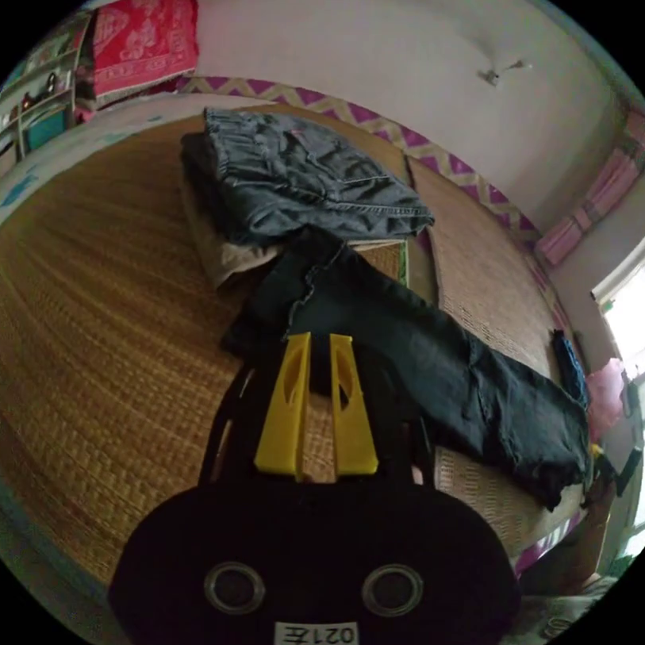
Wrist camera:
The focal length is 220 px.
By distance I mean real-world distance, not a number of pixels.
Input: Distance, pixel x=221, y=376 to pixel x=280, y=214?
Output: roughly 18.4 cm
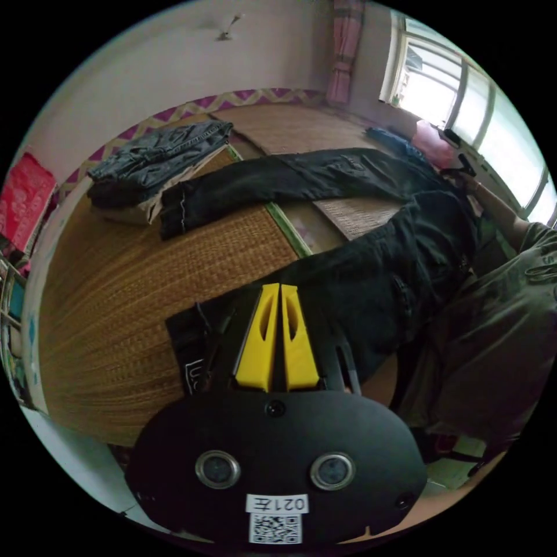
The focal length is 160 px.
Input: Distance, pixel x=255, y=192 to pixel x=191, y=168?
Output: roughly 23.4 cm
